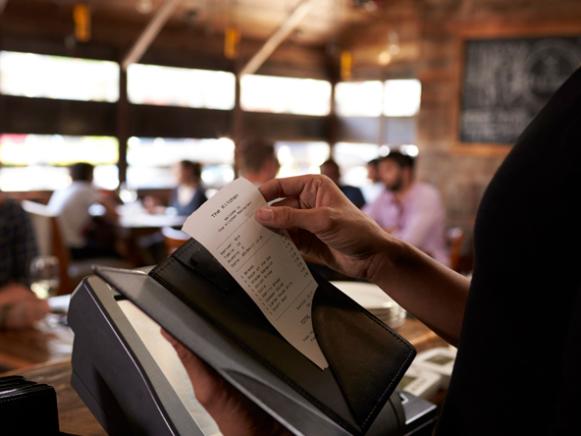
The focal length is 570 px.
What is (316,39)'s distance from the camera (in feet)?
27.8

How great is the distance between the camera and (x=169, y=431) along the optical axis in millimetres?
634

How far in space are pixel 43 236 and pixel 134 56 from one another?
3.39 meters

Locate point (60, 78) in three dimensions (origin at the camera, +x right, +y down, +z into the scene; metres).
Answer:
(-2.59, -1.58, 6.53)

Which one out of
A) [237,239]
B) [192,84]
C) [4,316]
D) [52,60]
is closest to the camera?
[237,239]

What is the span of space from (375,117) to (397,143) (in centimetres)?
56

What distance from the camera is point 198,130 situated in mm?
7668

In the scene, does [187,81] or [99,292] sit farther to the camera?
[187,81]

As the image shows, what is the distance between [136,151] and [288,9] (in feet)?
8.77

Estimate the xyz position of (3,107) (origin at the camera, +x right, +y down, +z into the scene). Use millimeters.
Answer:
(-3020, -1163, 6128)

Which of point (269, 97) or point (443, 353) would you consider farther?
point (269, 97)

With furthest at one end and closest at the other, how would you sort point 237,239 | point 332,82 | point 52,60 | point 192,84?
1. point 332,82
2. point 192,84
3. point 52,60
4. point 237,239

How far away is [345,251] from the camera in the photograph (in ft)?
2.70

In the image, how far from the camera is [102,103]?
6.79 metres

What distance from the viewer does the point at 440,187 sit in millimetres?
5895

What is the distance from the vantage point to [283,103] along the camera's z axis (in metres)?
8.50

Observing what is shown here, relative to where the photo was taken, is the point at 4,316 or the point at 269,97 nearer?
the point at 4,316

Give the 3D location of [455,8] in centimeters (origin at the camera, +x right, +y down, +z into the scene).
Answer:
(166, -210, 568)

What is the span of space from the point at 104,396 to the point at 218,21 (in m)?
7.25

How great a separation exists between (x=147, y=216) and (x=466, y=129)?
334 cm

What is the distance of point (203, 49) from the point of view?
7512mm

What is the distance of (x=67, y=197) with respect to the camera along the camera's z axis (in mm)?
5086

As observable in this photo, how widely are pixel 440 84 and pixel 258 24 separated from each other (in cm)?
294
